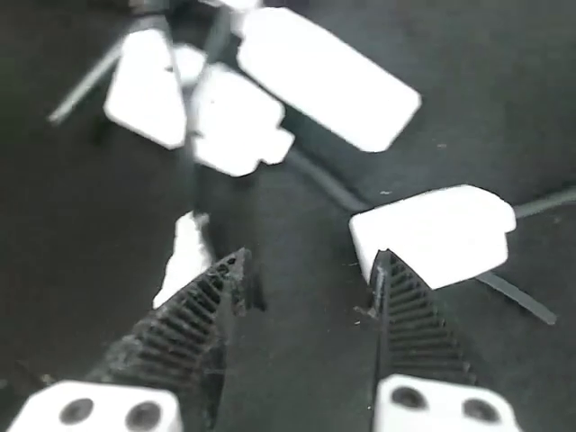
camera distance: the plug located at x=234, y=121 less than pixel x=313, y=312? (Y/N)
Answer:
Y
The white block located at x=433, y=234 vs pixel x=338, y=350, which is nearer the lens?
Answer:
The white block located at x=433, y=234
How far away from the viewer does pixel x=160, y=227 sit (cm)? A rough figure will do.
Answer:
17 cm
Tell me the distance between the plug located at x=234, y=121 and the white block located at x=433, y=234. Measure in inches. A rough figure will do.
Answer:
3 in
